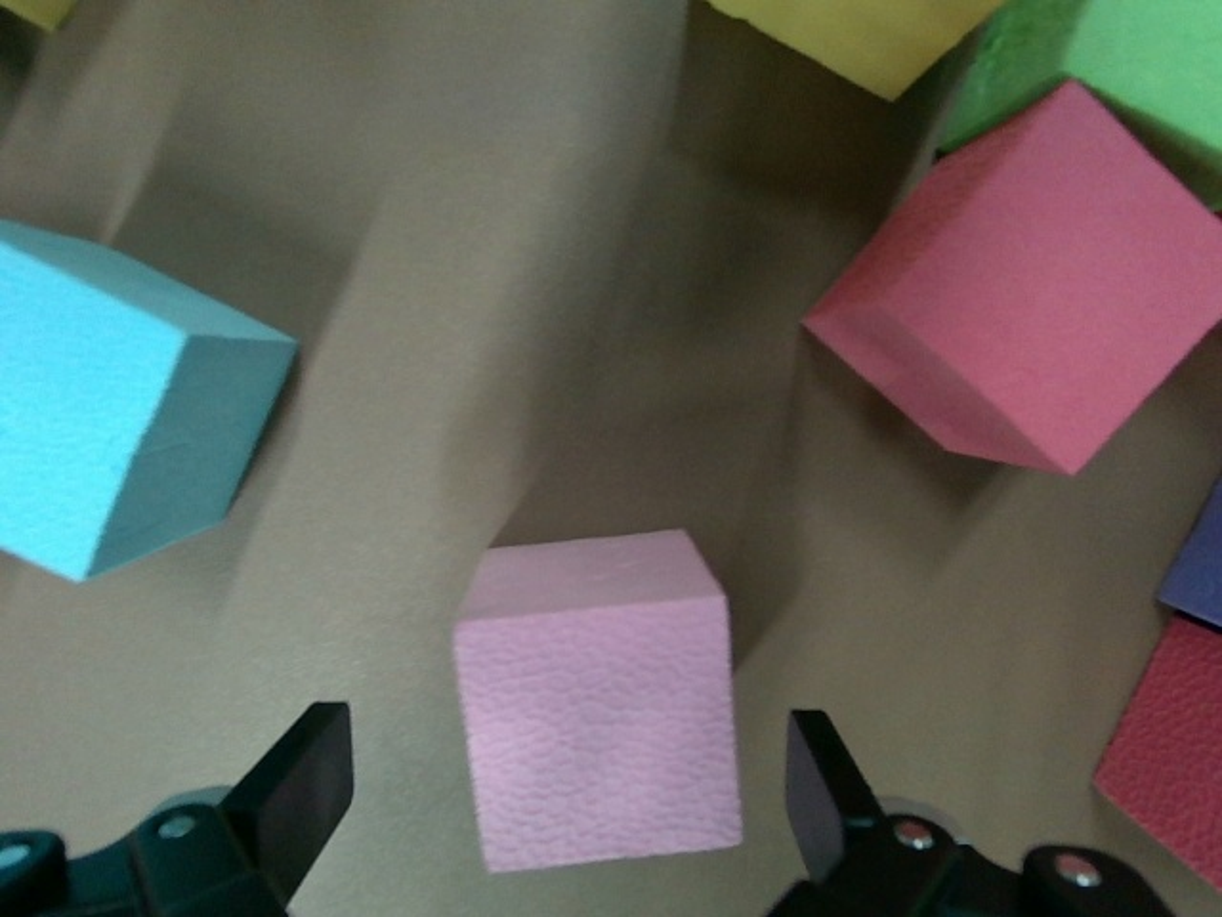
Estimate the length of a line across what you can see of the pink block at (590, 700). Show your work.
True size ≈ 5.8 cm
Opposite edges: (465, 714), (731, 685)
Size in pixels = sqrt((731 - 465)^2 + (714 - 685)^2) = 268 px
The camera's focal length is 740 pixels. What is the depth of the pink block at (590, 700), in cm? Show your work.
Distance = focal length * true size / size in pixels = 740 * 5.8 / 268 = 16.0 cm
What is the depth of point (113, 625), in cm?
22.1
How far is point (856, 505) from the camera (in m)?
0.221
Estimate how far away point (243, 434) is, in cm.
20.3
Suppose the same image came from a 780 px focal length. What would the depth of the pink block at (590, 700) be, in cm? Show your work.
Distance = focal length * true size / size in pixels = 780 * 5.8 / 268 = 16.9 cm
